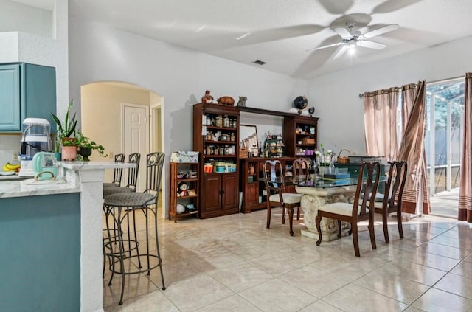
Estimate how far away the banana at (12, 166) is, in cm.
299.2
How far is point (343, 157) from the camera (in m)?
5.605
